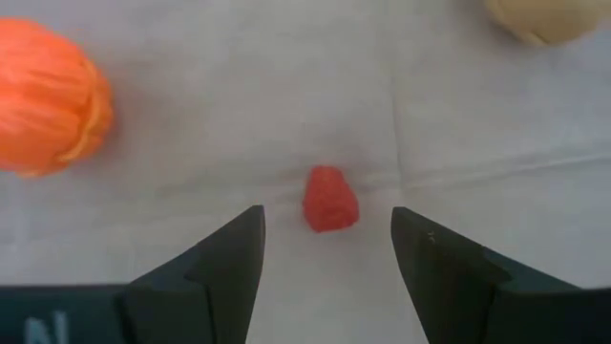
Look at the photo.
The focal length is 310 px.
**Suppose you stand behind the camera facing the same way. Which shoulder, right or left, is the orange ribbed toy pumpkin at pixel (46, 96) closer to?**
Left.

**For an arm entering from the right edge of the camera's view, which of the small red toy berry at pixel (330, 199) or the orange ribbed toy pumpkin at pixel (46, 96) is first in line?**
The small red toy berry.

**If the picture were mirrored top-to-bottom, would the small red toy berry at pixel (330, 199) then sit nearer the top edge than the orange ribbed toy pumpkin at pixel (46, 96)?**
Yes.

